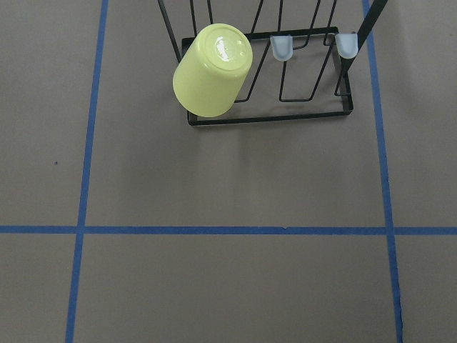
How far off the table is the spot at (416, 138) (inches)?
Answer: 0.0
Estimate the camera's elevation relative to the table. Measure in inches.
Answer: 17.3
